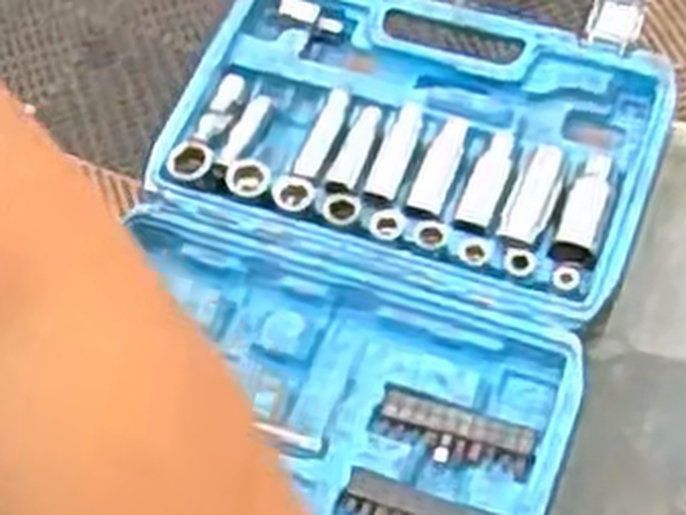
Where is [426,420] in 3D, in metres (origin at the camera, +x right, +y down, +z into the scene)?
(0.043, 0.083, 0.710)

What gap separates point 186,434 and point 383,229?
0.406 m

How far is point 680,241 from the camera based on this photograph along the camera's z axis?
77.5cm

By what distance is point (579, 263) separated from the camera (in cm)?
75.0

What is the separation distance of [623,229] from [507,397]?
12.0 centimetres

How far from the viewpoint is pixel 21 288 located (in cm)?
33.2

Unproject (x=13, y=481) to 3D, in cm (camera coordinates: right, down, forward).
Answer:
(-9.0, 6.1, 37.5)

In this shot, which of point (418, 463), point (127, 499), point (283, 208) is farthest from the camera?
point (283, 208)

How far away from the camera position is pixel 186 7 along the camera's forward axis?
1756mm

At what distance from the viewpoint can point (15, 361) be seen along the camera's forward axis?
338 mm

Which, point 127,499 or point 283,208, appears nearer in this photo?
point 127,499

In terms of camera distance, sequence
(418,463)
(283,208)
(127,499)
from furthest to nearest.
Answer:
(283,208) > (418,463) > (127,499)

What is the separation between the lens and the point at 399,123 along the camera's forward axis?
801mm

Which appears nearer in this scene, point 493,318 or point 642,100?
point 493,318

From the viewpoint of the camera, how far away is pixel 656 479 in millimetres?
709

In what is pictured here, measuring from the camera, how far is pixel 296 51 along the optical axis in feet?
2.775

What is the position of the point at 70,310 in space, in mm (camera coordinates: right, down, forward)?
(-69, 13, 344)

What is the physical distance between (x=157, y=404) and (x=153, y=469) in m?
0.018

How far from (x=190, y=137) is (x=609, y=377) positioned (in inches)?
10.90

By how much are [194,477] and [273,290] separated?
38.4cm

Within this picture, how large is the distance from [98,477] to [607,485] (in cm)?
39.7

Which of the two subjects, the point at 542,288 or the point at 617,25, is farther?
the point at 617,25

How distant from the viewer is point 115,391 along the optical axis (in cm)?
35.5
